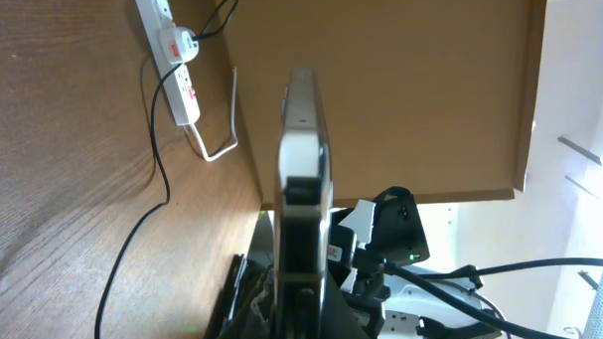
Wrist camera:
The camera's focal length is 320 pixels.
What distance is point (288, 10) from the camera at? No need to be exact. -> Its depth is about 81 centimeters.
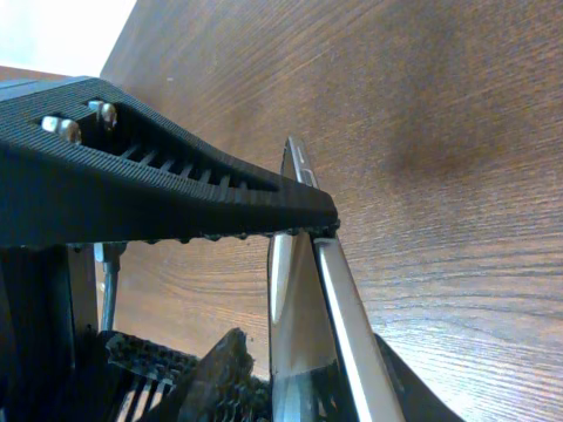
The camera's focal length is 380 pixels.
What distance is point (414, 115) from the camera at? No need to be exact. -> Its depth is about 19 centimeters.
